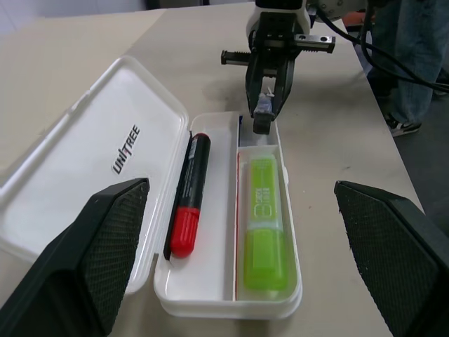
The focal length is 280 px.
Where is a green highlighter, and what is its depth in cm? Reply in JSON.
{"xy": [265, 265], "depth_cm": 15.9}
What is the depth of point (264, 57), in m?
0.27
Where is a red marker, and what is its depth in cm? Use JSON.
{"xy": [183, 235], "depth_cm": 18.3}
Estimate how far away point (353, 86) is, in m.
0.33
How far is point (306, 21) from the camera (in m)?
0.28
